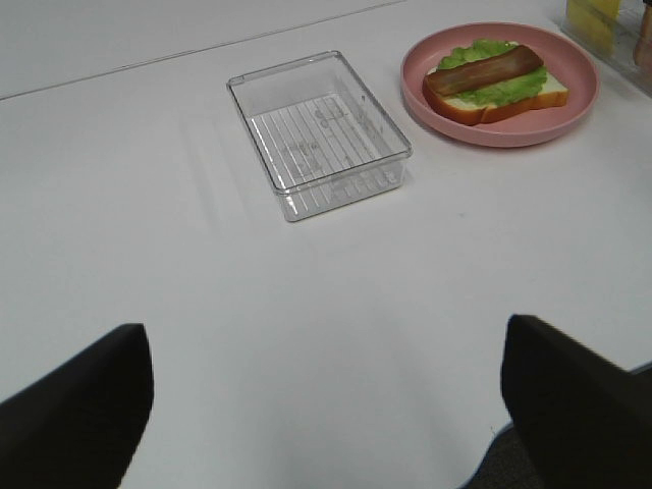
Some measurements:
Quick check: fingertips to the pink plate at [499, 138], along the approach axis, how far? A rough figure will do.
Estimated 39 centimeters.
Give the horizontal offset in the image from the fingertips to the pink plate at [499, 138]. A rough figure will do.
Roughly 18 centimeters right for the pink plate at [499, 138].
